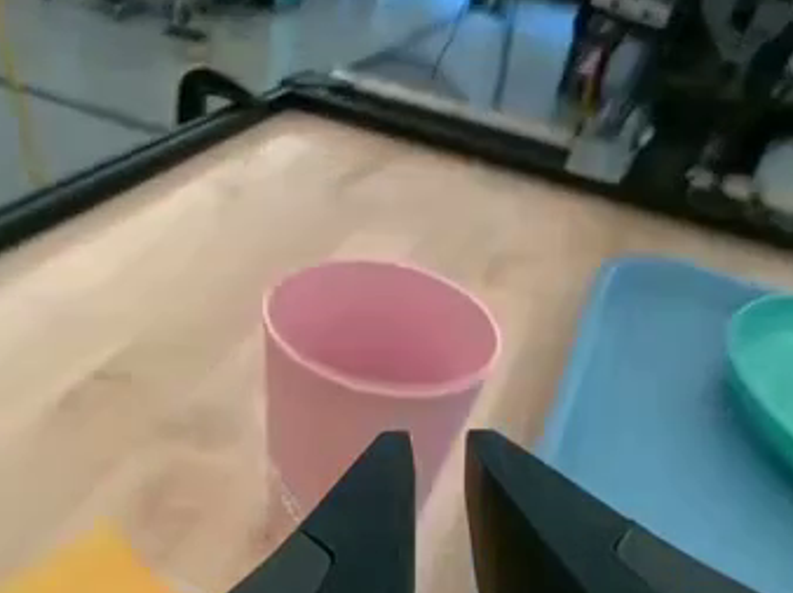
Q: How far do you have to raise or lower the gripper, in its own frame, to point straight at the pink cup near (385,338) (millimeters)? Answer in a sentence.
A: In gripper coordinates, the vertical correction needed to align with the pink cup near (385,338) is 52 mm down.
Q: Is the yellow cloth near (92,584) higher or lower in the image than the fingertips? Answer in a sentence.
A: The yellow cloth near (92,584) is lower in the image.
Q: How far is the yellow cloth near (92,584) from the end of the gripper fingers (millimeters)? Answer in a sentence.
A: The gap from the gripper tips to the yellow cloth near (92,584) is around 189 mm.
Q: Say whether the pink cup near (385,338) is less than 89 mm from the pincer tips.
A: Nope.
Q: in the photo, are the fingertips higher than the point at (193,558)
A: Yep.
